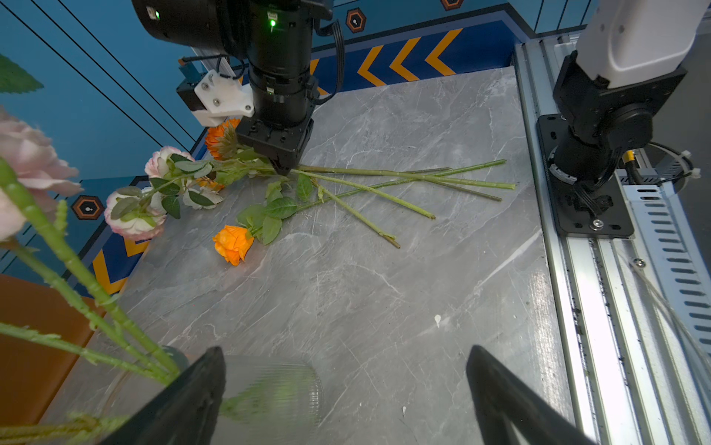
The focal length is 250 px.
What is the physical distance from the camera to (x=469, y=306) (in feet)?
0.990

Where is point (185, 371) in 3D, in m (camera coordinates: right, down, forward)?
(-0.051, 0.045, 0.079)

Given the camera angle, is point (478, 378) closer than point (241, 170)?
Yes

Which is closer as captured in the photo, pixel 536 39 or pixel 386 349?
pixel 386 349

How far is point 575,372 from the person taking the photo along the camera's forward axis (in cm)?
24.9

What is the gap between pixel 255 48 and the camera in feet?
0.675

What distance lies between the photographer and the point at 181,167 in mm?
375

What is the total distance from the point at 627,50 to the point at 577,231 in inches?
7.12

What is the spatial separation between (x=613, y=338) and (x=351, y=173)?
387mm

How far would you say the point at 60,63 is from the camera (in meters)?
0.431

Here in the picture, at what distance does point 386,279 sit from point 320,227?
14.3cm

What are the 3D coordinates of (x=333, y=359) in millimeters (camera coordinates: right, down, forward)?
(-16, 168, 316)

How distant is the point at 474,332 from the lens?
0.287 m

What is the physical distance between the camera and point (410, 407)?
27.0cm

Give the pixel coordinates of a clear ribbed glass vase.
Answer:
(277, 393)

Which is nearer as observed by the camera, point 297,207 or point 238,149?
point 297,207

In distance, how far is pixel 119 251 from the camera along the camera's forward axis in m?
0.519

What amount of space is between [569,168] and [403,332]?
0.948 feet
